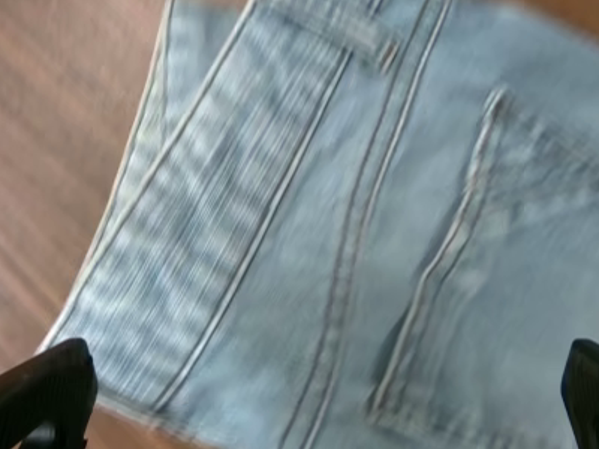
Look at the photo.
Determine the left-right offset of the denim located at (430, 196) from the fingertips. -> Just about 43 millimeters to the right.
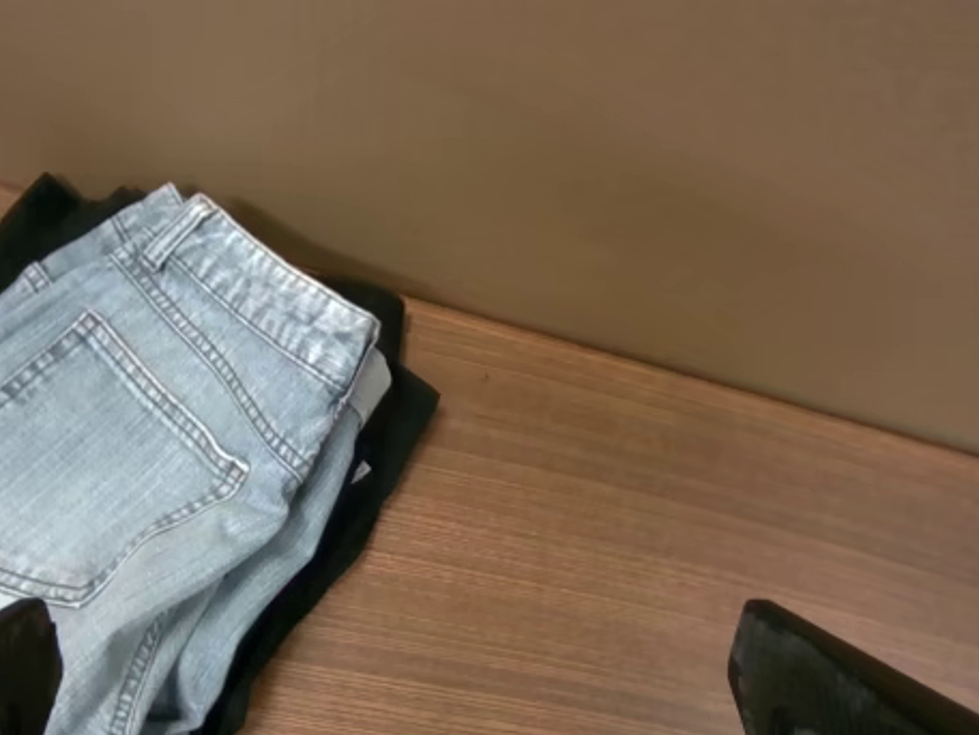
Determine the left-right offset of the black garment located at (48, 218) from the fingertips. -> Just about 227 millimeters to the left.
